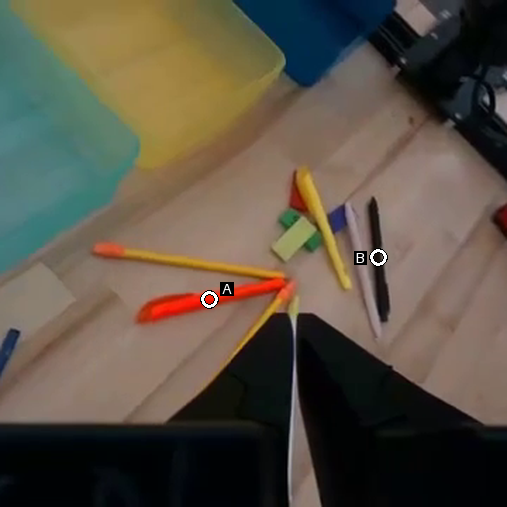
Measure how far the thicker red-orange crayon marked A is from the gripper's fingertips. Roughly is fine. approximately 0.29 m
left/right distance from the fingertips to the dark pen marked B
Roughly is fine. 0.12 m right
